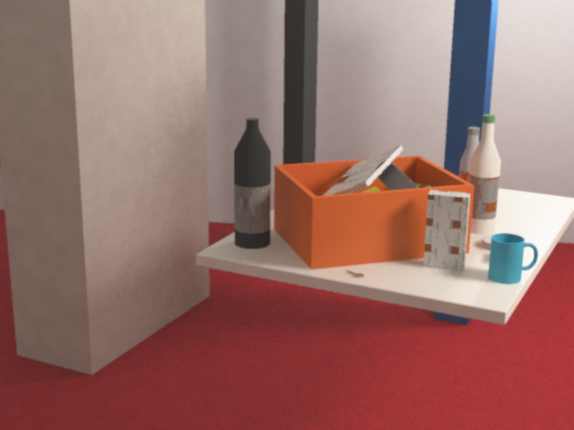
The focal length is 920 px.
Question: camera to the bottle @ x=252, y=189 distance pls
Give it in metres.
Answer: Looks like 2.18 meters.

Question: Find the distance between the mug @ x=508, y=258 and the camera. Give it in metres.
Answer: It's roughly 2.01 meters from the lens.

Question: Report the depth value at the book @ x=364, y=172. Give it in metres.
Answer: Close to 2.20 meters.

